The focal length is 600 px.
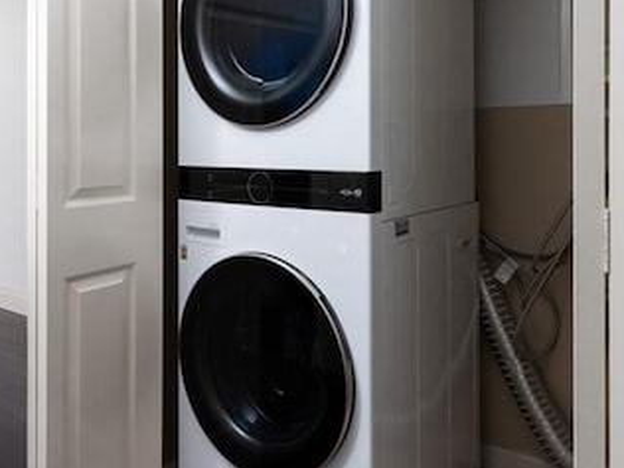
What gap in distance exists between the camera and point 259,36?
1572 millimetres

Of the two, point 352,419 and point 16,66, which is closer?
point 352,419

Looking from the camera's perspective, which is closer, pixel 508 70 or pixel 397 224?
pixel 397 224

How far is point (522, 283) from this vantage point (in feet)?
6.89

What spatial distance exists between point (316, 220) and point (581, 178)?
86 centimetres

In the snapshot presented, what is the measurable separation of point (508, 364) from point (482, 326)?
5.8 inches

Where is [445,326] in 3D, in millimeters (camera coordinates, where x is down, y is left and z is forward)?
(261, -390, 1769)

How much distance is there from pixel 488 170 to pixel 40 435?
1.59m

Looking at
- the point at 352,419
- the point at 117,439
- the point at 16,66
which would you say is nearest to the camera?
the point at 352,419

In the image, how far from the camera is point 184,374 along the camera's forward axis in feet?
5.90

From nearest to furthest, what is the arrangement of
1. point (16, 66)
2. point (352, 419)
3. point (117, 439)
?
point (352, 419), point (117, 439), point (16, 66)

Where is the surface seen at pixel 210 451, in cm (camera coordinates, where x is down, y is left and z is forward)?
(60, 28, 180)

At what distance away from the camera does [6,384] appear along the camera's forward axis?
3.08 metres

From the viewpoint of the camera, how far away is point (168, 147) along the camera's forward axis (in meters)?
1.99

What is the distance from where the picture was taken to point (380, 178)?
4.66ft

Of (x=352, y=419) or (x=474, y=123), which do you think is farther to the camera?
(x=474, y=123)

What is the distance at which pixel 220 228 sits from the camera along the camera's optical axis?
1685 millimetres

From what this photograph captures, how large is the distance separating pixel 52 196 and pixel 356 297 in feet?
2.57

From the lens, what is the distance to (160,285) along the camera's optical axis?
186 centimetres

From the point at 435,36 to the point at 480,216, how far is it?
76 cm

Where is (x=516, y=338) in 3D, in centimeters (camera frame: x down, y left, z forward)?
(35, -70, 208)

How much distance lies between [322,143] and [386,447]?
0.75 meters

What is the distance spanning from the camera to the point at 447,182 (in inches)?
69.7
